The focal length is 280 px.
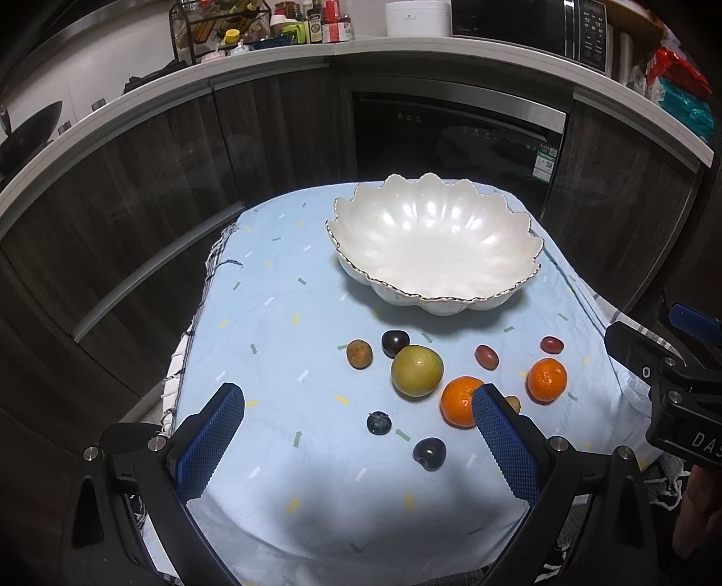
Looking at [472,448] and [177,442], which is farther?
[472,448]

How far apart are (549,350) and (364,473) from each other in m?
0.24

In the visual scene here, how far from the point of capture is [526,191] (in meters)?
0.51

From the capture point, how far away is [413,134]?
0.62 metres

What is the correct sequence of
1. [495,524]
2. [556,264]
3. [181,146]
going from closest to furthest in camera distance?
[495,524]
[556,264]
[181,146]

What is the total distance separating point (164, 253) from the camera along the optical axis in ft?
1.79

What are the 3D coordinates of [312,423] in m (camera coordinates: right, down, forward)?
(-0.041, 0.109, 0.237)

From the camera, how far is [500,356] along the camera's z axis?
0.882ft

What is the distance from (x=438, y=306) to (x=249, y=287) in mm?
249

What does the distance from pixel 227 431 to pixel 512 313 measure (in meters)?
0.33

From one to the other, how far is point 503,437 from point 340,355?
0.724 feet

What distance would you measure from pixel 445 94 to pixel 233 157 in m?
0.53

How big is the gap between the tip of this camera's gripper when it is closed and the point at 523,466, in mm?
87

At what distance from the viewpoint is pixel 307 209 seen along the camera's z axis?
1.594ft

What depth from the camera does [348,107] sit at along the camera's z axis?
0.69 metres

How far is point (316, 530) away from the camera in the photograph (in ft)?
0.56

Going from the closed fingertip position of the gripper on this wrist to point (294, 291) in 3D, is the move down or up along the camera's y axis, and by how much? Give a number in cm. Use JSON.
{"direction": "up", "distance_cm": 5.4}

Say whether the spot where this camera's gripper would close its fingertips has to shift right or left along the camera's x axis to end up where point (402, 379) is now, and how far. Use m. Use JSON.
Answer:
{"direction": "right", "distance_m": 0.040}

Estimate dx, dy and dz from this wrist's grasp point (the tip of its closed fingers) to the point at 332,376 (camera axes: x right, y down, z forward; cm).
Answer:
(-2.4, 3.5, 14.1)

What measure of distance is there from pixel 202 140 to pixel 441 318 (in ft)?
2.01

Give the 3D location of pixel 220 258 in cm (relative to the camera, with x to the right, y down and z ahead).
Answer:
(-21.7, -7.6, 40.0)

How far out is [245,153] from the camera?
1.900 ft

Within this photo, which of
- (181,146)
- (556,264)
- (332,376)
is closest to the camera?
(332,376)

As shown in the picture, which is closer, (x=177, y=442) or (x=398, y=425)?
(x=177, y=442)

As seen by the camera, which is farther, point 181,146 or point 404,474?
point 181,146

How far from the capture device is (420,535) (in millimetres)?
162

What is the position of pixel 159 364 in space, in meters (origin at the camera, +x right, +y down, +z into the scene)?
(-0.586, 0.174, 0.661)
